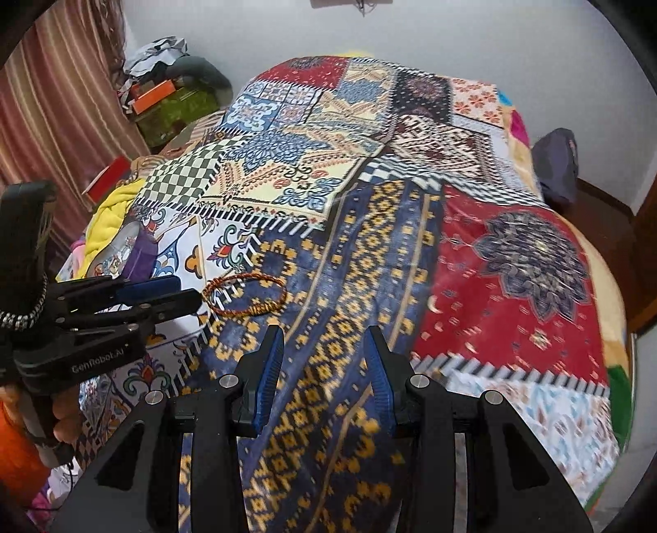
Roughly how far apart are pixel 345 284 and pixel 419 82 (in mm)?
577

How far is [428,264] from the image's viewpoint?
177mm

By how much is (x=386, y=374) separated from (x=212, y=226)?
0.229 metres

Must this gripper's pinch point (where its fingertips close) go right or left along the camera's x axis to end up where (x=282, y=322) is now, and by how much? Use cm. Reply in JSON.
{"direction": "left", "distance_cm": 2.9}

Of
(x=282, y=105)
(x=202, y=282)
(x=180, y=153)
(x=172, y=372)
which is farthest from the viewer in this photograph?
(x=180, y=153)

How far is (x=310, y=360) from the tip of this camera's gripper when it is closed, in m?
0.041

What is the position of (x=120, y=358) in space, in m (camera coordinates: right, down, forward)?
(-0.100, 0.044, 0.092)

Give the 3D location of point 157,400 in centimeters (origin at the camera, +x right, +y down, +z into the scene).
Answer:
(-5.3, 4.2, 6.2)

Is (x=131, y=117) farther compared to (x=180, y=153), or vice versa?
(x=131, y=117)

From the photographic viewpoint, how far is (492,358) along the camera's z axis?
0.350 ft

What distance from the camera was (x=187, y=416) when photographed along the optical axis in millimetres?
63

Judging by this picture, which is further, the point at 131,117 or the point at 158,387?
the point at 131,117

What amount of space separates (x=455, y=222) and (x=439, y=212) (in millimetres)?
15

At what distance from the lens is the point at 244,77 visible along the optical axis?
1.214 metres

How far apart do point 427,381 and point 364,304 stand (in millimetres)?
109

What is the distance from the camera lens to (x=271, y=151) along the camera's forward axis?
0.868ft

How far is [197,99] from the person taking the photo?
3.988 ft

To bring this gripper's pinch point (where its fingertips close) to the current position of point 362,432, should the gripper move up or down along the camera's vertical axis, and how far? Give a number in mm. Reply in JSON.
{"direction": "down", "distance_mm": 50}

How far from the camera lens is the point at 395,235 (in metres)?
0.189

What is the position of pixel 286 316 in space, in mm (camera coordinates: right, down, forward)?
(-25, 34, 188)

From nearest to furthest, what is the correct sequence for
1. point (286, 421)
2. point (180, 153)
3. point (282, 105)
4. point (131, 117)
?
point (286, 421), point (282, 105), point (180, 153), point (131, 117)

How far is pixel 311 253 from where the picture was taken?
0.678 feet

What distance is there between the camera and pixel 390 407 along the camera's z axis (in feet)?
0.228

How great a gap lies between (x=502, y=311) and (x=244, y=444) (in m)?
0.181

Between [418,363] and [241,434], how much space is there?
0.107 meters

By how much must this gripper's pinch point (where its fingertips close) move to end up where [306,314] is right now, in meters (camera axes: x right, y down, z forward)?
(-0.011, -0.004, 0.059)
